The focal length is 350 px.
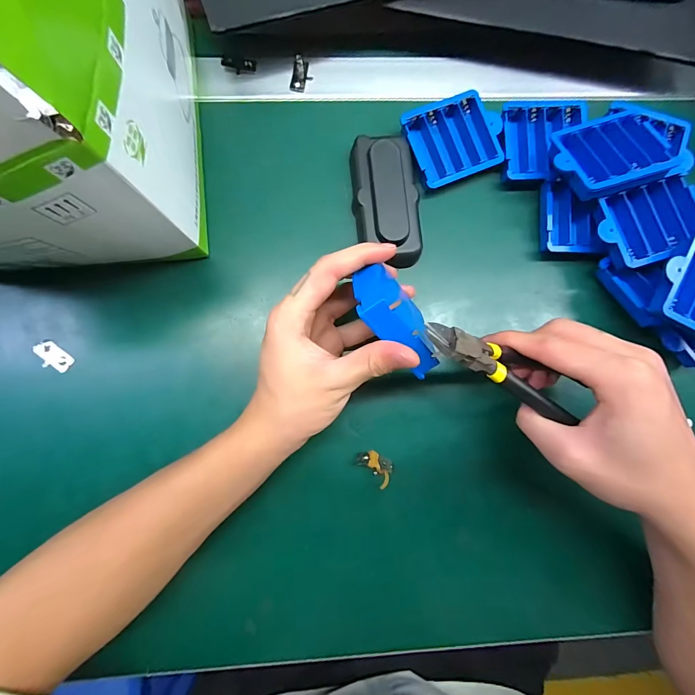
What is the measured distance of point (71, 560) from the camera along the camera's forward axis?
0.656 feet

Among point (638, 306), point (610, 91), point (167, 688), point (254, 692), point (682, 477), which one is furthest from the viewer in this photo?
point (167, 688)

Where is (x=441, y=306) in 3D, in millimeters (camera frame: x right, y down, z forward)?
(79, -34, 289)

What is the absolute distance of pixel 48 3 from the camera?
0.426ft

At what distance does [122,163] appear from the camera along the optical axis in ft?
0.582

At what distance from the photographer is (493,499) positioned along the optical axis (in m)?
0.262

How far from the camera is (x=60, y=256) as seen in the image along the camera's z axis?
217mm

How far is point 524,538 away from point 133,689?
60.3 cm

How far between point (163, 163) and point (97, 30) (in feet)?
0.215

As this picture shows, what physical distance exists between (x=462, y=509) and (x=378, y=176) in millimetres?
265

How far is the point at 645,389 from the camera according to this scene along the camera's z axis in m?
0.175

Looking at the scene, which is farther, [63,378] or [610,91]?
[610,91]

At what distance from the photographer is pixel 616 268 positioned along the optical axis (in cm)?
27.4

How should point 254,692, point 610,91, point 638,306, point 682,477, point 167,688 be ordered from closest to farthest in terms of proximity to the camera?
point 682,477 < point 638,306 < point 610,91 < point 254,692 < point 167,688

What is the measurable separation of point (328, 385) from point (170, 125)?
0.629 feet

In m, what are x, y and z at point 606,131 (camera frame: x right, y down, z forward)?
(0.204, -0.169, 0.272)

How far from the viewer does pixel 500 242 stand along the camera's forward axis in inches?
11.75

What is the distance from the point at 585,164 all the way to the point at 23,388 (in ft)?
1.508

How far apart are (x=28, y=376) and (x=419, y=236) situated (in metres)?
0.319

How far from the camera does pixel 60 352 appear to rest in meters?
0.275

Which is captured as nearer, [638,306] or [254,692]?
[638,306]

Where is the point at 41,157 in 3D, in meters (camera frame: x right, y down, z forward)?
(-0.125, -0.078, 0.147)
